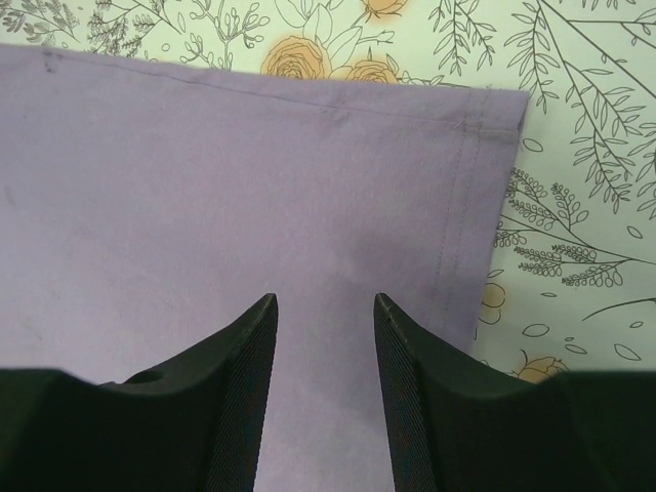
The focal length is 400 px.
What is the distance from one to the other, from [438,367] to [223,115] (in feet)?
0.601

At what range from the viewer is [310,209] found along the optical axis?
199 mm

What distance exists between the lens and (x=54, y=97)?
276 mm

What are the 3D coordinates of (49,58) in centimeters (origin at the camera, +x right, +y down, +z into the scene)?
(-19.1, -13.1, 27.3)

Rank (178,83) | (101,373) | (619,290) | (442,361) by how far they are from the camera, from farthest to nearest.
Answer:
(101,373) > (178,83) > (619,290) > (442,361)

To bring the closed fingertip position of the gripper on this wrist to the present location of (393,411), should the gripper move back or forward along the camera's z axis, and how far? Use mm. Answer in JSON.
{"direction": "back", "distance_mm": 45}

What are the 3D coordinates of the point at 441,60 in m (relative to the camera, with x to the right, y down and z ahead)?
(0.046, -0.078, 0.165)

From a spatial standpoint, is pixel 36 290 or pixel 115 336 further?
pixel 36 290

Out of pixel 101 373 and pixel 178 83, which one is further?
pixel 101 373

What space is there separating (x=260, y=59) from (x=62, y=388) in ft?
0.654

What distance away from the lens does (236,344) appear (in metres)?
0.095

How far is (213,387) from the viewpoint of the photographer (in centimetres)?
7.0

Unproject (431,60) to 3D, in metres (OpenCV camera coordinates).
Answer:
(0.043, -0.079, 0.166)

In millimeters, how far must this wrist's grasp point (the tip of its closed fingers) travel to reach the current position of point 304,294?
58

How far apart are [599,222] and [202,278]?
197 millimetres

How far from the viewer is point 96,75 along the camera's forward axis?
0.839ft

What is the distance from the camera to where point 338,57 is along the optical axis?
0.184 meters

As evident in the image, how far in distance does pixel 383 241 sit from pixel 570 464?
0.152m

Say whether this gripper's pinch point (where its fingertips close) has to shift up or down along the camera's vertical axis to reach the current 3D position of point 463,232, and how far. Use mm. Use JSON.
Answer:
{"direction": "up", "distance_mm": 27}

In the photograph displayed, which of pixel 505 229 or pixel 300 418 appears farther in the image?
pixel 300 418

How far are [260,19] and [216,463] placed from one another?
200 millimetres

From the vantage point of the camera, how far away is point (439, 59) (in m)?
0.165

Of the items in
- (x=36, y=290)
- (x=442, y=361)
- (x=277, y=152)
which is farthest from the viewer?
(x=36, y=290)

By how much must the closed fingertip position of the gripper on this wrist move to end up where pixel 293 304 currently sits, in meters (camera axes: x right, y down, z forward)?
(-0.017, 0.009, 0.061)

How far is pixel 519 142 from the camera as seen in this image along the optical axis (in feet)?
0.510

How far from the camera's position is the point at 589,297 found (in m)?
0.151

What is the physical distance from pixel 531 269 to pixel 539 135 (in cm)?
5.1
